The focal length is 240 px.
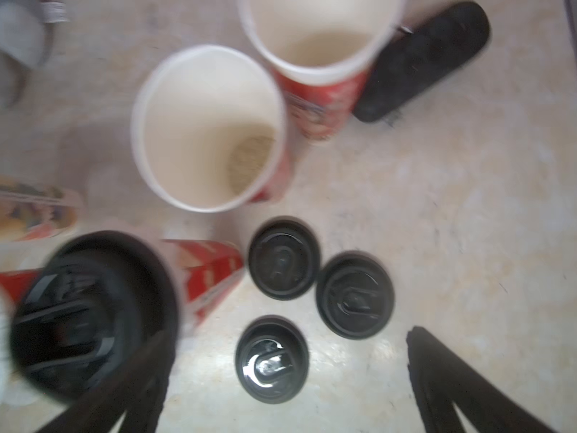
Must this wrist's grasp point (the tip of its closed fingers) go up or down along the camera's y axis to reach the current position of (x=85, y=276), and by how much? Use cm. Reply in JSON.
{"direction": "up", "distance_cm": 2.1}

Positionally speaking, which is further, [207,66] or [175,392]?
[175,392]

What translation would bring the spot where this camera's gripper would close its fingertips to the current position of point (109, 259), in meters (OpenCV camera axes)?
(-0.093, -0.028, 0.029)

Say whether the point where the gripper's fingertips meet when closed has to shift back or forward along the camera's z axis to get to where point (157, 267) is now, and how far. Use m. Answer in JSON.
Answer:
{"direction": "forward", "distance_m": 0.036}

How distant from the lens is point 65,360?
122 mm

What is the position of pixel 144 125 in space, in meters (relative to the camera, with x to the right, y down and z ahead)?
(-0.088, -0.052, 0.145)

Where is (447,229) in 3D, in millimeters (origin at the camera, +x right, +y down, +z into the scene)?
(182, 14, 277)

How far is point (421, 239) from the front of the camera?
280mm

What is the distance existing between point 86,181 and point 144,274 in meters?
0.300

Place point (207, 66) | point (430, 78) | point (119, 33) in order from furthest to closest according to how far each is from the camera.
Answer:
point (119, 33), point (430, 78), point (207, 66)

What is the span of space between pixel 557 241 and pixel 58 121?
645mm

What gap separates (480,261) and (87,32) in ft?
1.930

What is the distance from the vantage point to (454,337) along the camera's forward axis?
273 millimetres

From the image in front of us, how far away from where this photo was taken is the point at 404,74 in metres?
0.256

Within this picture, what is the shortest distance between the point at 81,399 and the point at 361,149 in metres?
0.295

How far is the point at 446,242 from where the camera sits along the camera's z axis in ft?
0.910

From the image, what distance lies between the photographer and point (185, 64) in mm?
147

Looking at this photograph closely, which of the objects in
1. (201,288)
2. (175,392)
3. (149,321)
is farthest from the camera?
(175,392)

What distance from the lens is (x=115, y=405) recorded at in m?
0.069

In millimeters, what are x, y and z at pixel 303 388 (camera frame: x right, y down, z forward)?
(17, 185, 284)

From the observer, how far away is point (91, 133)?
1.103 ft

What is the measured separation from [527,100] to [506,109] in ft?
0.077

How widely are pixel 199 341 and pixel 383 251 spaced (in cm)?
25.1

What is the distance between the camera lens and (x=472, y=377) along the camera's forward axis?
0.237ft

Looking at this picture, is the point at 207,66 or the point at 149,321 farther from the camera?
the point at 207,66

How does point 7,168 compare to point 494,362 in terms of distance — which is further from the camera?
point 7,168

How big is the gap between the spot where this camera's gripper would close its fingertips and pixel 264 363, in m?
0.215
